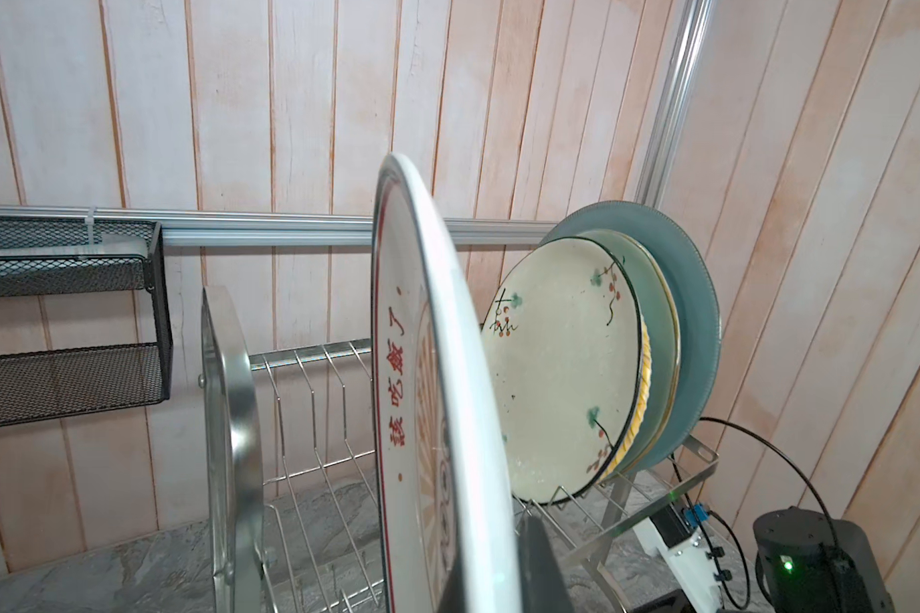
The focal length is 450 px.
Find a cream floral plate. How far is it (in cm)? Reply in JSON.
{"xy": [580, 286], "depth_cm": 35.8}
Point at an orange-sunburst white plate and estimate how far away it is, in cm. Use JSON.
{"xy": [473, 543], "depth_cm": 6.7}
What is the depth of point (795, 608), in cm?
32.6
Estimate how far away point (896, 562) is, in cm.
59.1
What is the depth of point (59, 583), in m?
0.496
